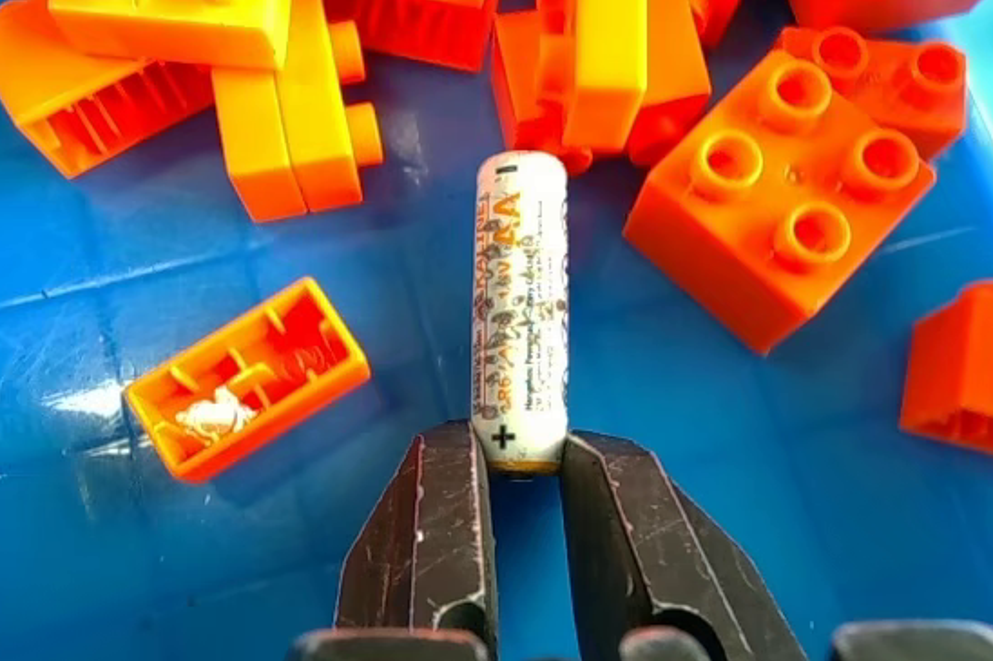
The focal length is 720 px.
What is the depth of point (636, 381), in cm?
11.7
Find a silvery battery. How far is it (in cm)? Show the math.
Location: (517, 306)
Edges: (520, 153), (520, 473)
Apparent size = 473 - 153 = 320 px
Real size ≈ 5.1 cm
Depth = focal length · real size / apparent size = 720 · 5.1 / 320 = 11.5 cm
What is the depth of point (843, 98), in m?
0.11
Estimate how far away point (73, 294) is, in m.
0.12
